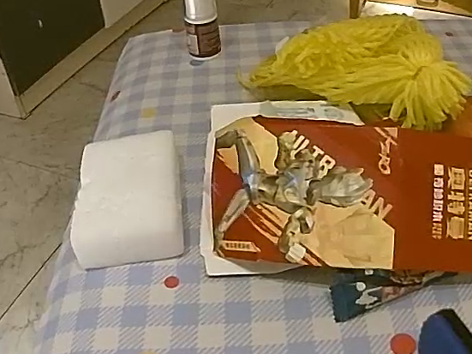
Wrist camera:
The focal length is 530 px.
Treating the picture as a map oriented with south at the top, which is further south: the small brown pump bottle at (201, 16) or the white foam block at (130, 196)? the small brown pump bottle
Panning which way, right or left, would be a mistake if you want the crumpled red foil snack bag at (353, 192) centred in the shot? left
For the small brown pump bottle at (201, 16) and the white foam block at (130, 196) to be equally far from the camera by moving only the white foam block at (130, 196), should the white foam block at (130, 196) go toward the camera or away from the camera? away from the camera
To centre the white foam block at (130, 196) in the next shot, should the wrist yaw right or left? left
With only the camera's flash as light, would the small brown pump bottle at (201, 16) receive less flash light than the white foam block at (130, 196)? yes
